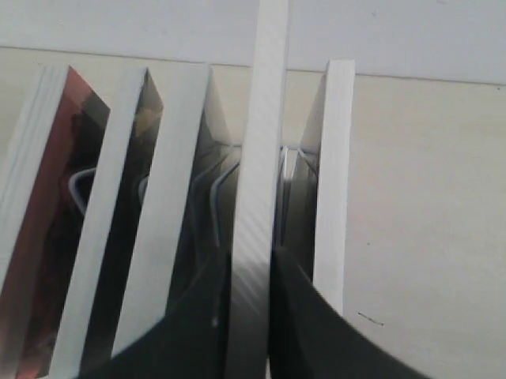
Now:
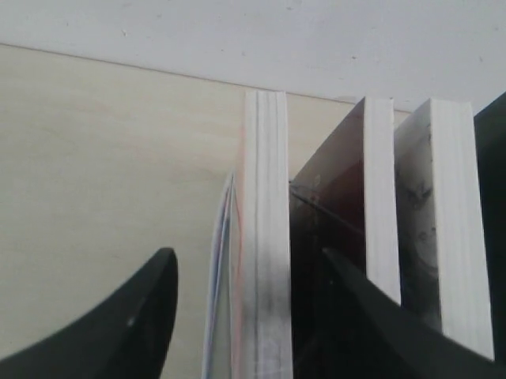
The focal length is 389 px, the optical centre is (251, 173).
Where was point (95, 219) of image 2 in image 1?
hidden
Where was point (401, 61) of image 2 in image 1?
[302, 23]
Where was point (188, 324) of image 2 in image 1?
hidden
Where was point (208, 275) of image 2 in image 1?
hidden
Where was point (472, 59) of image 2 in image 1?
[365, 14]
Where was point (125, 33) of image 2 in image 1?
[62, 24]
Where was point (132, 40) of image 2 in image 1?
[71, 29]
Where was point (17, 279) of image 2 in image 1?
out of view
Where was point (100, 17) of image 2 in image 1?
[37, 13]
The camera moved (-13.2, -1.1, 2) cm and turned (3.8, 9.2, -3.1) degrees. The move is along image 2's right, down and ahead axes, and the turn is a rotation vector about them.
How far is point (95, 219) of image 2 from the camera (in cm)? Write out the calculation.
Same point in image 1: hidden, so can't triangulate
Depth: about 33.6 cm
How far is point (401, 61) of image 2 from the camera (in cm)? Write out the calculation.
Same point in image 1: (302, 23)
Lens distortion: small
Corrected for the turn = (302, 23) rotated by (-3.8, -9.2, 3.1) degrees = (246, 54)
Parallax in x = 246 - 401 = -155 px
Pixels from centre = 246 - 251 = -5 px
Depth = (focal length * move right - pixels from centre * move ahead) / parallax = (389 * (-13.2) - (-5) * 2) / (-155) = (-5134.8 - (-10)) / (-155) = -5124.8 / (-155) = 33.1 cm
